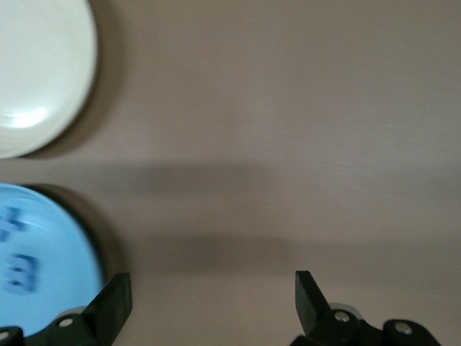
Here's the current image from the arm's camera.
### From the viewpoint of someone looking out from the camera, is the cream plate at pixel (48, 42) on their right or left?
left

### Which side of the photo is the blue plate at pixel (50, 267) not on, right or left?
right

